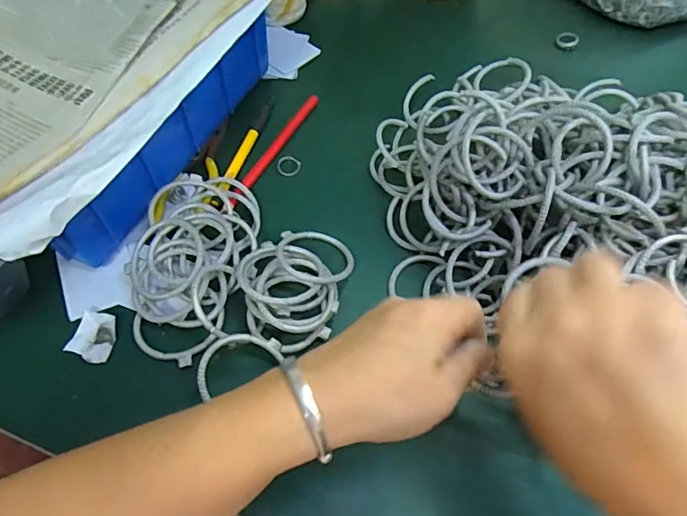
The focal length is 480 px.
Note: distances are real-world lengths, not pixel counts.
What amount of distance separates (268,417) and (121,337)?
180 millimetres

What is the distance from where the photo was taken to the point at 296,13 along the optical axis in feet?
1.725

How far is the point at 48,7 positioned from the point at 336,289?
0.961 ft

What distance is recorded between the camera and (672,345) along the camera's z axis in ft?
0.628

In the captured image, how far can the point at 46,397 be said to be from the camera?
1.073ft

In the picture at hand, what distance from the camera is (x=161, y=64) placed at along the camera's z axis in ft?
1.113

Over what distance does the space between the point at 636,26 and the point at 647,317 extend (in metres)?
0.506

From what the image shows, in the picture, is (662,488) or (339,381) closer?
(662,488)

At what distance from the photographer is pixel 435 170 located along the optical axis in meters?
0.358

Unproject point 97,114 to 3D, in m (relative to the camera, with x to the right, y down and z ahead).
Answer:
(-0.167, -0.097, 0.318)

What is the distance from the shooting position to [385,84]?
1.613 feet

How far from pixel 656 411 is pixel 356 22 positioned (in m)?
0.495

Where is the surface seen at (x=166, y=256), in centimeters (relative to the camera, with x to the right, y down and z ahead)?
(-13.6, -0.1, 36.2)

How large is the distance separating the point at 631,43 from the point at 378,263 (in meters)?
0.414

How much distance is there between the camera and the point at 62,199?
27.7cm

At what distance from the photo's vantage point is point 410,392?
0.223 m

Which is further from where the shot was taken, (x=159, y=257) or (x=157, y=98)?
(x=159, y=257)

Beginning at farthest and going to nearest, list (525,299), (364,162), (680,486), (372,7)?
(372,7) > (364,162) > (525,299) > (680,486)

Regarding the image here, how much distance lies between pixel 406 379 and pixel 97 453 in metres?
0.149

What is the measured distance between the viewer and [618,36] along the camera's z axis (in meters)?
0.556

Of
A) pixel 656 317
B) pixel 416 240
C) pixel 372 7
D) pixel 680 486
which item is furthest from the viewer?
pixel 372 7

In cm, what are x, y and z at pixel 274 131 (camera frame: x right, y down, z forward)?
(-6.6, -12.0, 45.0)

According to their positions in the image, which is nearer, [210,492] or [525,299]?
[210,492]
